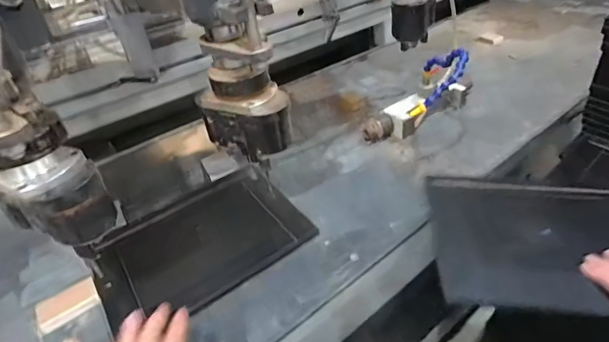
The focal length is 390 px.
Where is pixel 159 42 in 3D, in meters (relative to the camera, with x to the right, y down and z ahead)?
(-0.273, -0.247, 0.752)

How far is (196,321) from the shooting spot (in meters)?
0.534

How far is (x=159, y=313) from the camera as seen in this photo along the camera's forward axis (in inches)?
17.51

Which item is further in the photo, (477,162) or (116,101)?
(116,101)

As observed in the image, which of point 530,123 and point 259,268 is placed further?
point 530,123

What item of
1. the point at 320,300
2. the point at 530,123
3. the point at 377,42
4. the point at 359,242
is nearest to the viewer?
the point at 320,300

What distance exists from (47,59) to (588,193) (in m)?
0.886

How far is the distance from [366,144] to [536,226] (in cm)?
35.8

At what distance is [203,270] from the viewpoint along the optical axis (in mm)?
598

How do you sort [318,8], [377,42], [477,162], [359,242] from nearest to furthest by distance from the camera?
[359,242] < [477,162] < [318,8] < [377,42]

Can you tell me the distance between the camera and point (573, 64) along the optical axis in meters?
0.984

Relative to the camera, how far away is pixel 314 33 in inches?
36.80

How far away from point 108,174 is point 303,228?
0.420 metres

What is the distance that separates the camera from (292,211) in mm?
634

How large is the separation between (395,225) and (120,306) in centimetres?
39.5

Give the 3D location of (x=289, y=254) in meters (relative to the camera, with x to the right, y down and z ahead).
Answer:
(-0.020, 0.121, 0.591)

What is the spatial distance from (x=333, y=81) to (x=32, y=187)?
2.262 ft

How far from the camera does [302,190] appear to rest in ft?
2.335

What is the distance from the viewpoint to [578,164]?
2.210ft

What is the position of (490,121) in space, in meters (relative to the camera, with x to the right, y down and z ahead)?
(0.386, -0.103, 0.774)

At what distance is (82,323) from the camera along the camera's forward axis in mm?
547

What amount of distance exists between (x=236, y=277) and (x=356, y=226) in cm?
18.9

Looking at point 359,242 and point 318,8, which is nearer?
point 359,242
